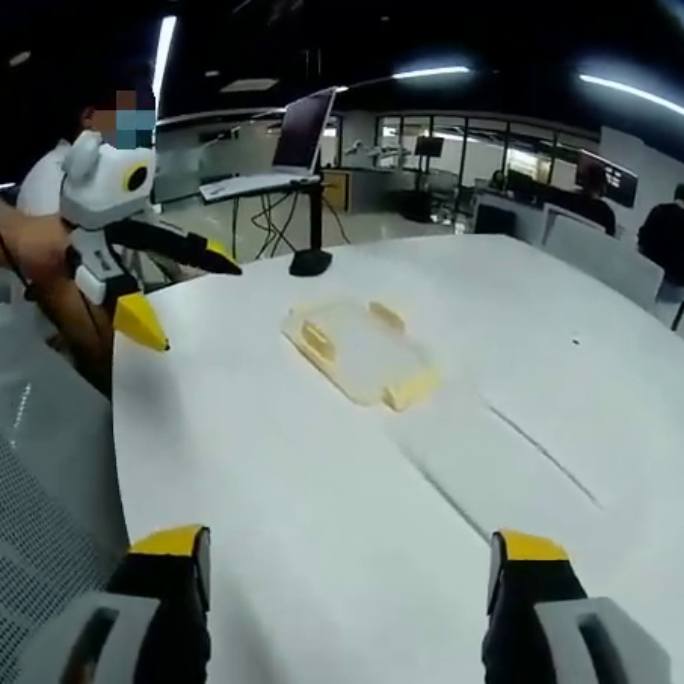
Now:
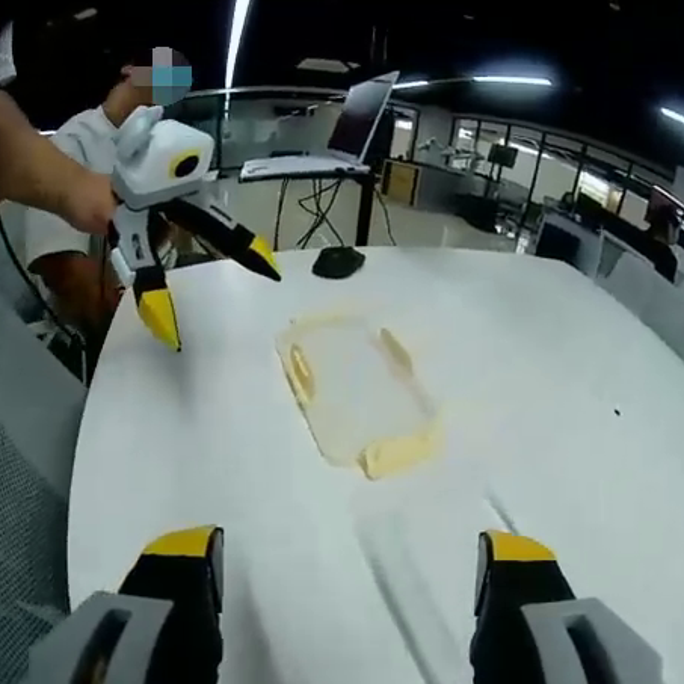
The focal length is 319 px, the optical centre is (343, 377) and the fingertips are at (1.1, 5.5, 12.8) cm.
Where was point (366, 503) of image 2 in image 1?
[397, 428]
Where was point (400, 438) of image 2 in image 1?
[410, 378]
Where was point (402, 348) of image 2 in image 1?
[392, 313]
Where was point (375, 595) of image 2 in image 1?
[431, 494]
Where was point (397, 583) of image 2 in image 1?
[446, 481]
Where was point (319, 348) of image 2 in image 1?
[327, 322]
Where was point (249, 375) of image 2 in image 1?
[263, 358]
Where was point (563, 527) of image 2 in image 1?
[566, 431]
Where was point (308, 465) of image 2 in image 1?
[340, 411]
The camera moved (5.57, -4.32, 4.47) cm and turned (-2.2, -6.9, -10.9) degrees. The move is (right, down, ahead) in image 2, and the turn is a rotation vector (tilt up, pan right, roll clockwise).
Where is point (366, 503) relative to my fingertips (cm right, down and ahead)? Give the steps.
Match in image 1: (397, 428)
Lens distortion: too large to triangulate
Estimated depth ≈ 21.2 cm
Right of the camera ≈ 1.6 cm
Down from the camera ≈ 8.9 cm
From the fingertips = (right, down, depth) − fingertips = (1.6, 8.9, 21.2) − (1.1, 5.5, 12.8) = (0.5, 3.4, 8.4) cm
Between the fingers? no
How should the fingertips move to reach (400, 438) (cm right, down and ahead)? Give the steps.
Match in image 1: (410, 378)
Lens distortion: small
With the camera's turn undone = (410, 378) rotated by (2.2, 6.9, 10.9) degrees = (451, 382)
Disparity in y = 382 − 438 = -56 px
Pixels from centre = 382 − 377 = 5 px
Depth = (focal length × move down − pixels from centre × move ahead) ÷ disparity = (319 × (-4.32) − 5 × 4.47) ÷ (-56) = (-1378.08 − 22.35) ÷ (-56) = -1400.43 ÷ (-56) = 25.0 cm
Right of the camera ≈ 4.6 cm
Down from the camera ≈ 4.9 cm
From the fingertips = (right, down, depth) − fingertips = (4.6, 4.9, 25.0) − (1.1, 5.5, 12.8) = (3.5, -0.6, 12.2) cm
Between the fingers? no
